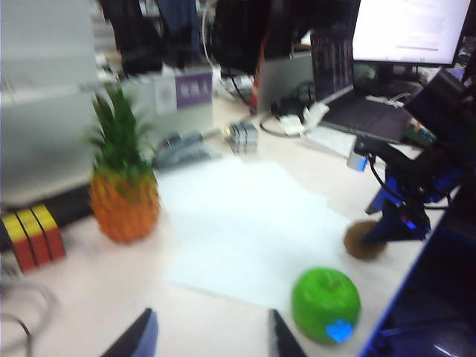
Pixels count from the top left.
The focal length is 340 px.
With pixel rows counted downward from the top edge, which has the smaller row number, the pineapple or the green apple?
the pineapple
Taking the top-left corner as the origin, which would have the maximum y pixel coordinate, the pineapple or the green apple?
the green apple
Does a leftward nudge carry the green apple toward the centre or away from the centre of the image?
toward the centre
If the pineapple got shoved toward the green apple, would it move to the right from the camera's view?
yes
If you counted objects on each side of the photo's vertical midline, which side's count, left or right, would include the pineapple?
left
